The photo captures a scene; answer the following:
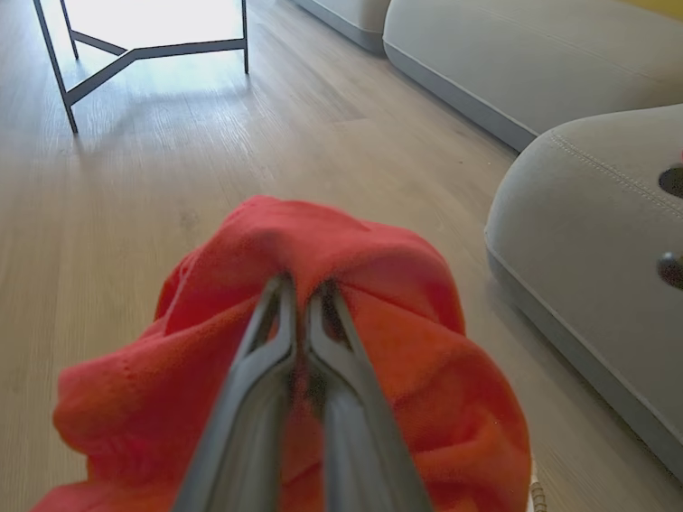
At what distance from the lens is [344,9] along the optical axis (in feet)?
6.00

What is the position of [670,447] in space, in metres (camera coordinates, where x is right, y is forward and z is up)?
(0.412, 0.578, -0.240)

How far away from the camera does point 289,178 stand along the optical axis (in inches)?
44.35

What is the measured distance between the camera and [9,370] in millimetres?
682

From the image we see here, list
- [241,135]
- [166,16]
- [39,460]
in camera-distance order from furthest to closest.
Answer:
[166,16]
[241,135]
[39,460]

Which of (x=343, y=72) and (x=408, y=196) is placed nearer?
(x=408, y=196)

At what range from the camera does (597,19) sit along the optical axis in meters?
1.13

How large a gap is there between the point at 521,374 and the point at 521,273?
166 millimetres

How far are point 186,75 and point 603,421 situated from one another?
5.199 feet

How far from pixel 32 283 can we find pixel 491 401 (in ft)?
3.05

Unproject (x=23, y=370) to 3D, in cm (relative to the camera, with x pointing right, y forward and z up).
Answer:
(-51.1, 68.4, -18.6)

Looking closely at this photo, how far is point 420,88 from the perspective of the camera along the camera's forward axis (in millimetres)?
1586

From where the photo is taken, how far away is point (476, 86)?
4.130ft

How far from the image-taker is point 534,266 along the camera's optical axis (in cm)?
70.4

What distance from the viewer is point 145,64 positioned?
63.34 inches

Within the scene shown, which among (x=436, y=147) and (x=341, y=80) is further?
(x=341, y=80)

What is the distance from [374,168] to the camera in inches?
46.64

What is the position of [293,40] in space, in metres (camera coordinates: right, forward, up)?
(-0.217, 1.908, 0.966)

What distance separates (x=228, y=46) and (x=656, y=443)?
1596mm

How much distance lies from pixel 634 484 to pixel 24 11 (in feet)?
9.57

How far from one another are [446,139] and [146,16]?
5.437 ft

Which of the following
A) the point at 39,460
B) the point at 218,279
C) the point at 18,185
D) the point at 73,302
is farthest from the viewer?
the point at 18,185
